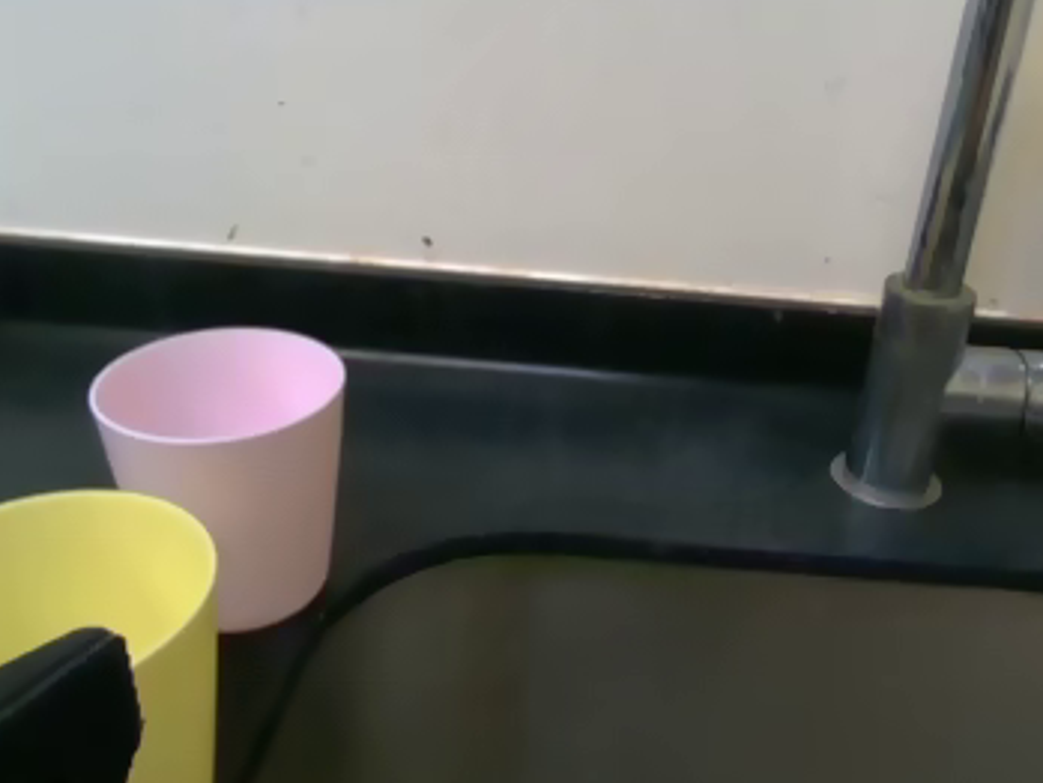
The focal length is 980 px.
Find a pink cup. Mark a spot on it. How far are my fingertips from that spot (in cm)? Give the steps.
Where the fingertips would meet: at (611, 709), depth: about 9.7 cm
Pink cup: at (216, 401), depth: about 32.9 cm
Forward = object depth - fingertip depth = 32.9 - 9.7 = 23.2 cm
Right of the fingertips: about -13.2 cm
Down from the fingertips: about -2.1 cm
Total distance = sqrt(forward^2 + right^2 + down^2) = sqrt(23.2^2 + (-13.2)^2 + (-2.1)^2) = 26.8 cm
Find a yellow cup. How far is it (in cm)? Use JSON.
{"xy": [70, 560], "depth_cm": 25.9}
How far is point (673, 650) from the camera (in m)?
0.388
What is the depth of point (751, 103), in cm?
44.8
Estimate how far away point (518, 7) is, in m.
0.432
